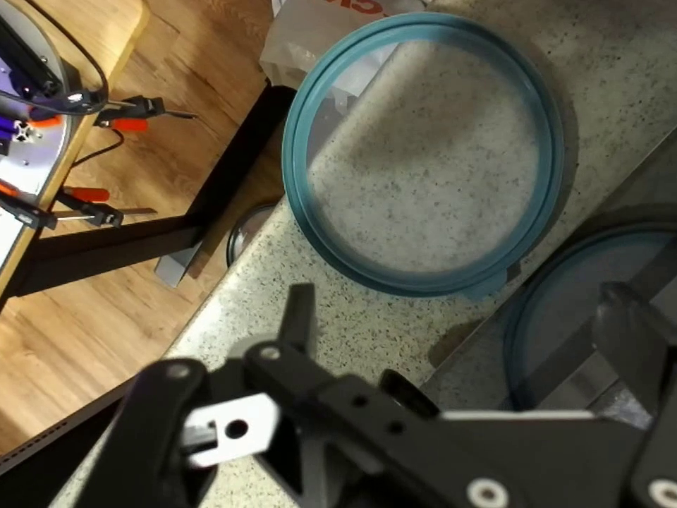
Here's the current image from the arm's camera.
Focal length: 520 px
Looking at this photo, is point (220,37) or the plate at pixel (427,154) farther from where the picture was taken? point (220,37)
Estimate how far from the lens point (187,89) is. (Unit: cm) approximately 146.2 cm
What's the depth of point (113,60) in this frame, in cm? approximately 63.4 cm
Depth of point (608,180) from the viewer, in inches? approximately 17.9 in
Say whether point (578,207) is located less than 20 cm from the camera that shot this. no
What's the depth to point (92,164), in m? approximately 1.561 m
